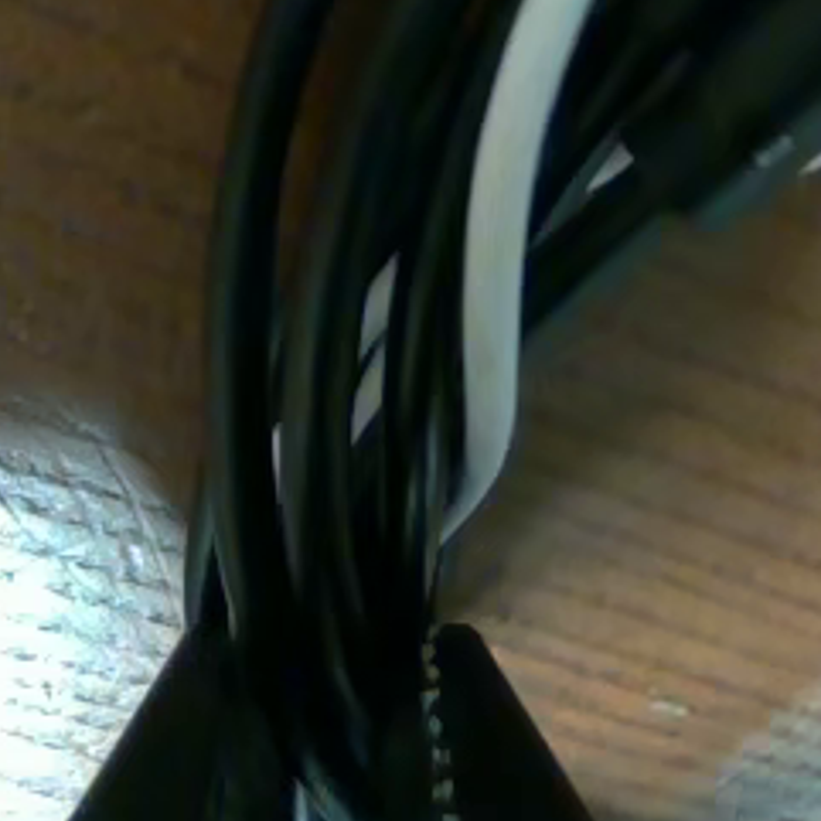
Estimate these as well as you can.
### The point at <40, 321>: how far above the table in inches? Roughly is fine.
About 0 inches.

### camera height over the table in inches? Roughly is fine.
About 3 inches.

